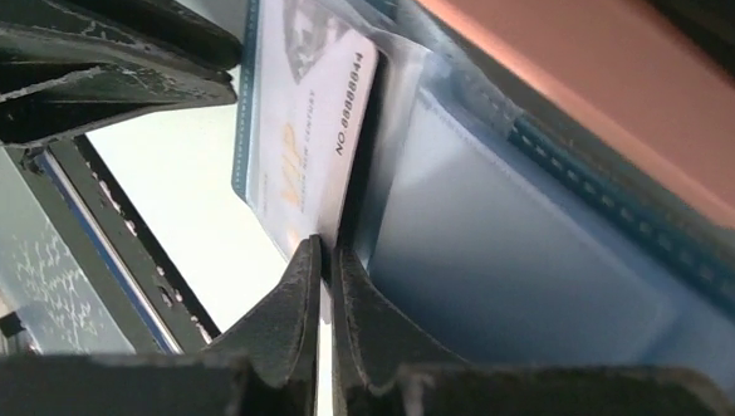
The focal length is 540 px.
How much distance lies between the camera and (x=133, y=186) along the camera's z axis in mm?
276

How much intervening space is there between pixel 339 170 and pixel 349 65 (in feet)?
0.085

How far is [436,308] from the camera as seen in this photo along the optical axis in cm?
13.0

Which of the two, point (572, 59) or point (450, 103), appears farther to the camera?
point (450, 103)

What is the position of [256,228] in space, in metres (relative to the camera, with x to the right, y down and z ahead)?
(-0.044, 0.008, 0.212)

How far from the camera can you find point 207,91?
0.527ft

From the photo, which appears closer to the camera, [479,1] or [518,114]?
[479,1]

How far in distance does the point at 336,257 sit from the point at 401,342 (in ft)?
0.165

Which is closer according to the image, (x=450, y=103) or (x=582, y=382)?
(x=582, y=382)

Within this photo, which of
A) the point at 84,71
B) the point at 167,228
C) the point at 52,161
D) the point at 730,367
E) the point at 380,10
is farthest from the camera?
the point at 52,161

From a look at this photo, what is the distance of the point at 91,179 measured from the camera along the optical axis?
0.310m

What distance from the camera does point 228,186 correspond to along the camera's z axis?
21.4 cm

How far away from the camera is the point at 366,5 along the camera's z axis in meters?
0.124

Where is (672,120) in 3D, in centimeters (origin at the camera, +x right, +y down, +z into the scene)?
(3.9, -1.1, 7.1)

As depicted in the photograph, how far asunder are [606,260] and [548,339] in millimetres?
21

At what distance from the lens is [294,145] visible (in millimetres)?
151

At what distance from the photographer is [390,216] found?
133 millimetres

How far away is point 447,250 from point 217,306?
174mm

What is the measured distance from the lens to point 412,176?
125mm

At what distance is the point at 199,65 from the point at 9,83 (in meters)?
0.056

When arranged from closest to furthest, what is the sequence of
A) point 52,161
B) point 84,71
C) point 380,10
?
point 380,10
point 84,71
point 52,161

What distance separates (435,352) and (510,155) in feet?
0.154

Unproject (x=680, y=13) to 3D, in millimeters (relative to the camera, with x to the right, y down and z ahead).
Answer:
(47, -30, 84)
